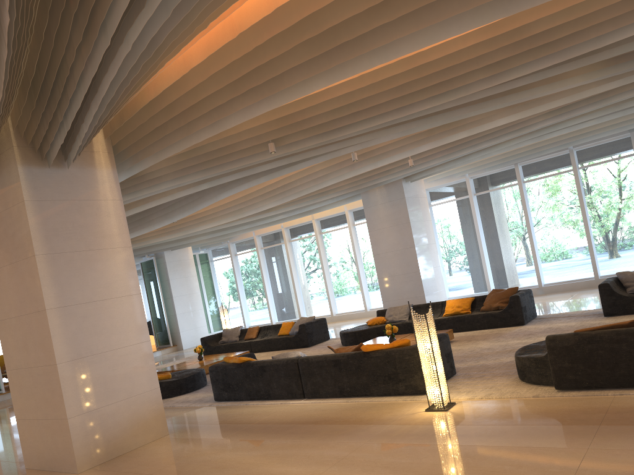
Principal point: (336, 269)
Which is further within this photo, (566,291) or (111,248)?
(566,291)

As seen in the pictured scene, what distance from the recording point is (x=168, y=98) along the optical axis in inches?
238

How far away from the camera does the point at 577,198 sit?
1389 centimetres

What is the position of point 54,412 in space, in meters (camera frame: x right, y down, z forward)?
(-3.22, 1.64, 6.29)

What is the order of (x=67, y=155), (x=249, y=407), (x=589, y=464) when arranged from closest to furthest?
(x=589, y=464) → (x=67, y=155) → (x=249, y=407)

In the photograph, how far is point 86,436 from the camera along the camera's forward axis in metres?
6.29

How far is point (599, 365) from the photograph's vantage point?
17.5 ft

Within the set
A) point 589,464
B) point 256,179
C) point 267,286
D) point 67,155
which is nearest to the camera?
point 589,464

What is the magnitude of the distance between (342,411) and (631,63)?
5.79m

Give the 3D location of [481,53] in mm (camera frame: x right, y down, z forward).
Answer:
(1645, -2443, 6212)

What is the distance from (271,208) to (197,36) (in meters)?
9.84

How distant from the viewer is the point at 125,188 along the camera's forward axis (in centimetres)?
903

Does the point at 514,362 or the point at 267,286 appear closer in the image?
the point at 514,362

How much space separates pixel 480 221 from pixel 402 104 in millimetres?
8930

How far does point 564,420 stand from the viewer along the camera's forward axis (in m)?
4.77

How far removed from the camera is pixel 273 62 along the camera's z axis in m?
5.39

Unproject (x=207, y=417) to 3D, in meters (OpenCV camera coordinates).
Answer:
(-1.81, 2.09, 7.70)

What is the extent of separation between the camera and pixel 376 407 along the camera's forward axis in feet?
21.2

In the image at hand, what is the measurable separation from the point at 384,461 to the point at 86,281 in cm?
419

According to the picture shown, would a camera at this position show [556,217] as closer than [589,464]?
No

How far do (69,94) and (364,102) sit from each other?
12.0ft

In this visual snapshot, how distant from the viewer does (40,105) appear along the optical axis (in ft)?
17.6

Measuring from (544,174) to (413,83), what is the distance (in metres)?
8.69
